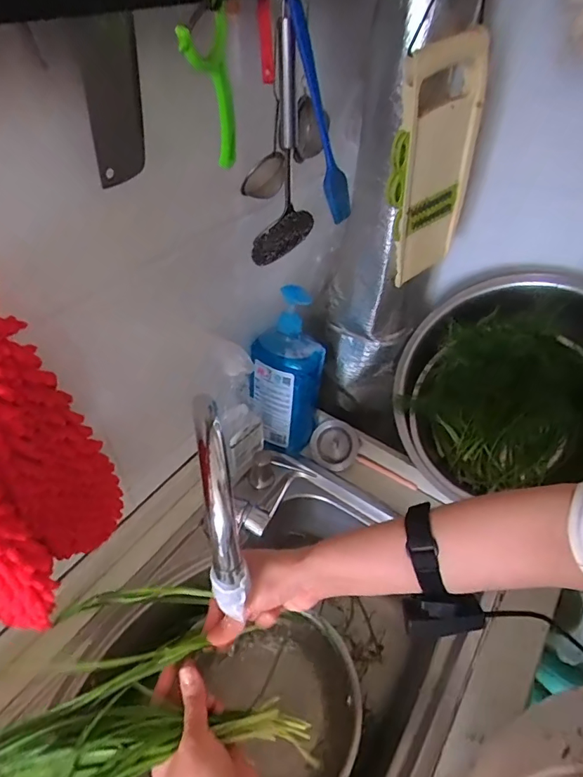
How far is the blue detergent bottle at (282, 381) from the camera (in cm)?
71.5
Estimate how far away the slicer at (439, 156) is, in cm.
55.0
